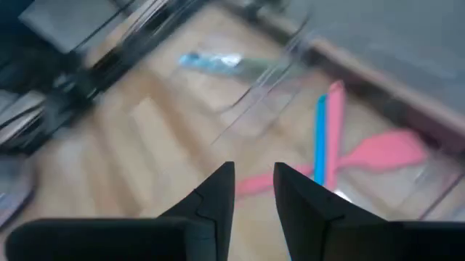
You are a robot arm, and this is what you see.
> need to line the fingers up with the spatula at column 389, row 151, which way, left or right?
right
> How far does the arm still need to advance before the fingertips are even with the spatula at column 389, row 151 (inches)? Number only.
5.3
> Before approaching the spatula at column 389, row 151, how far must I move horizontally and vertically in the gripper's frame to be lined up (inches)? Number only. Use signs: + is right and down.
(6.2, 2.1)
